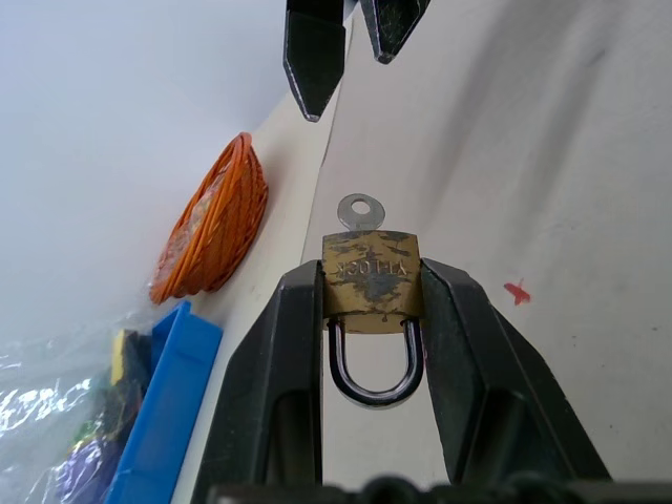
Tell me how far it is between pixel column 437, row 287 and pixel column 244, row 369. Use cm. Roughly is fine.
distance from pixel column 437, row 287 to pixel column 244, row 369 is roughly 4 centimetres

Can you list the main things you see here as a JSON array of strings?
["padlock", "key", "gripper fingers", "wicker basket", "blue bin", "clear plastic bag", "small red mark"]

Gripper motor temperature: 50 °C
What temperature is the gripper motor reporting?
The gripper motor is reporting 50 °C.

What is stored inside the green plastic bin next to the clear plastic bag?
The bin is blue, not green.

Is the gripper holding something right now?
Yes, it has a padlock between its fingers.

